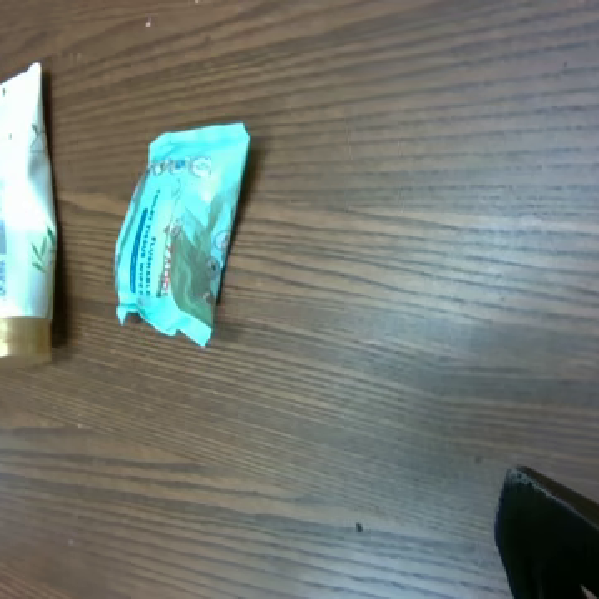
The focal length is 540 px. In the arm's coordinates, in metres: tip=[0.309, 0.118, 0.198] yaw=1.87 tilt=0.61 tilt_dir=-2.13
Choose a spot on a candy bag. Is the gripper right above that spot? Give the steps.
Candy bag: at (173, 243)
Going straight down, the gripper lands at: (398, 370)
Gap right in the picture: about -0.113 m
Gap up in the picture: about 0.067 m
Picture right, in the arm's axes = (cos(yaw), sin(yaw)) = (cos(1.87), sin(1.87)) = (-0.295, 0.956)
Picture up, in the arm's axes = (-sin(yaw), cos(yaw)) = (-0.956, -0.295)
Move = gap right * picture right + gap up * picture up = -0.113 * (-0.295, 0.956) + 0.067 * (-0.956, -0.295) = (-0.031, -0.128) m
Goal = tip + move = (0.309, 0.118) + (-0.031, -0.128) = (0.278, -0.010) m
Distance to move = sqrt((-0.031)^2 + (-0.128)^2) = 0.132 m
Lined up (within 0.02 m)? 0.132 >= 0.02, so no
